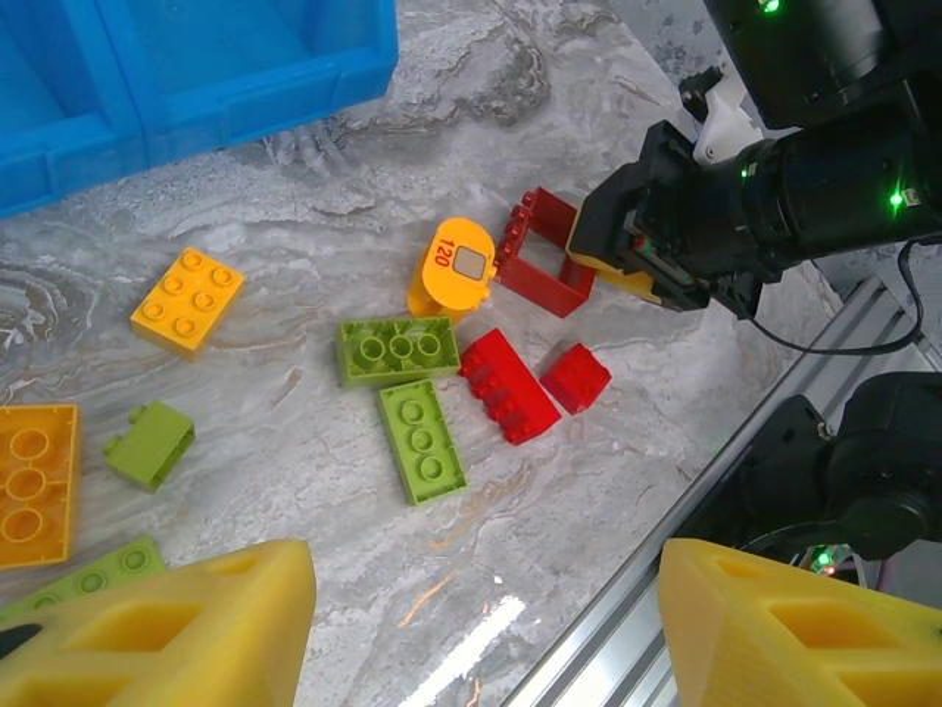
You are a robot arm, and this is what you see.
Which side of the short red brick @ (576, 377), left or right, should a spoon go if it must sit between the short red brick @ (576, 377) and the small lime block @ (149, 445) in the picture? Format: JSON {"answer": "left"}
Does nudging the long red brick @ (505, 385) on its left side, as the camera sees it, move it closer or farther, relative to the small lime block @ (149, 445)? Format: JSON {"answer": "farther"}
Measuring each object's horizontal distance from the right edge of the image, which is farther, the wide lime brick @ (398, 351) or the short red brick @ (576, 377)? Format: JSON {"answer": "the wide lime brick"}
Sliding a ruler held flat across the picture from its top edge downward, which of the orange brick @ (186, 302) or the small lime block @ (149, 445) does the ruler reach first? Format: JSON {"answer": "the orange brick"}
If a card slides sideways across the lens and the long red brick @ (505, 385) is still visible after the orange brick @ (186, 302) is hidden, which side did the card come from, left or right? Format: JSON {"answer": "left"}
